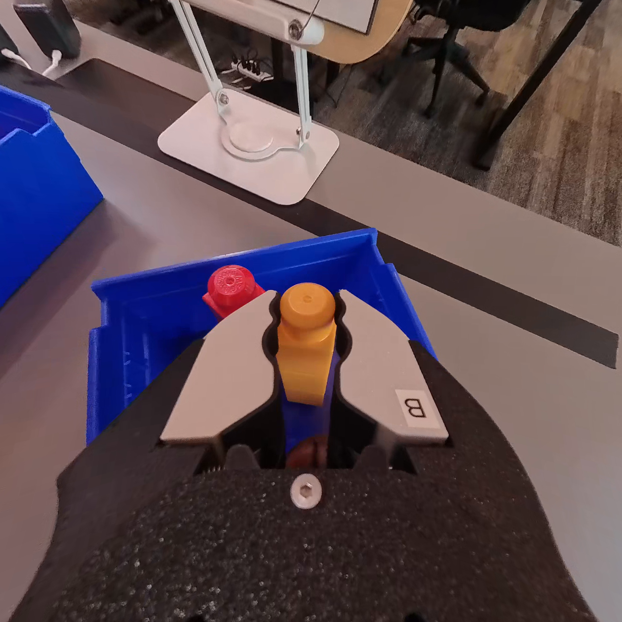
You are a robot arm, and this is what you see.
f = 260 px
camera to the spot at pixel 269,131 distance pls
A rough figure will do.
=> The depth is 15 inches.
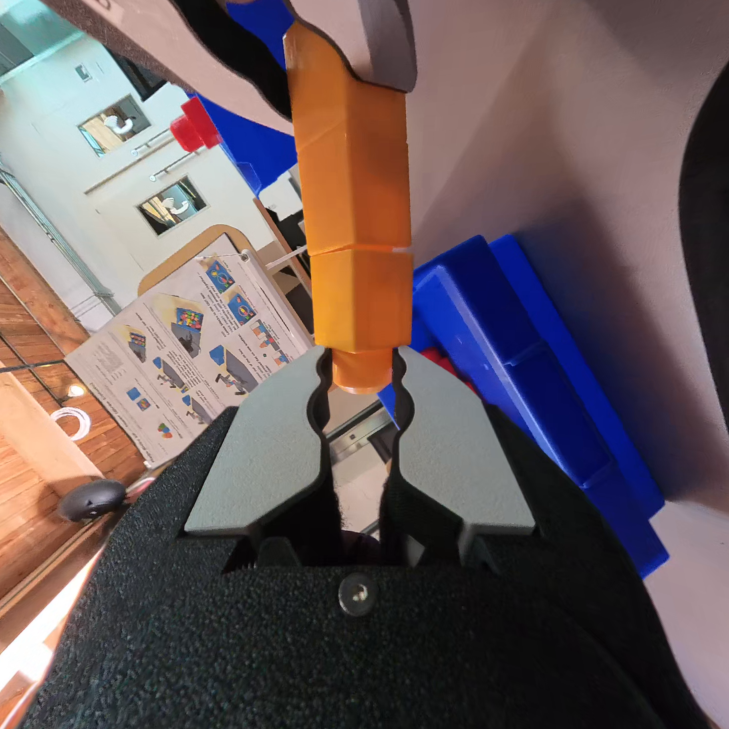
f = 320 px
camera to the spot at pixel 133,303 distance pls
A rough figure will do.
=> The depth is 23 inches.
